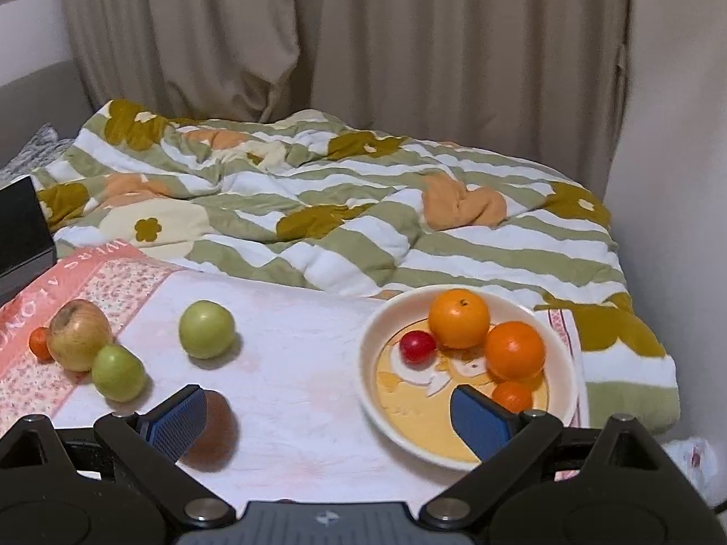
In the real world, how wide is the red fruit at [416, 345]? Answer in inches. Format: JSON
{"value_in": 1.3}
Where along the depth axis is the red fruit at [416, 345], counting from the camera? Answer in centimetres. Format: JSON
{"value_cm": 35.6}
